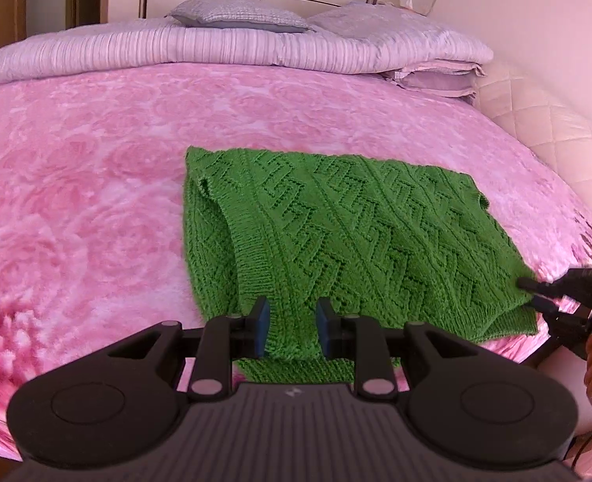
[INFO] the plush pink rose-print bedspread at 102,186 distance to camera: 28.8 cm
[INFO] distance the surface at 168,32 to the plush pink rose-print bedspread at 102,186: 61.2 cm
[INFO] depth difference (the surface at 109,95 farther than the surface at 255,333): 38.8 cm
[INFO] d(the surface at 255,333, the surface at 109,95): 65.3 cm
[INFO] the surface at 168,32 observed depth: 60.1 cm
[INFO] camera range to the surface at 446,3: 114.1 cm
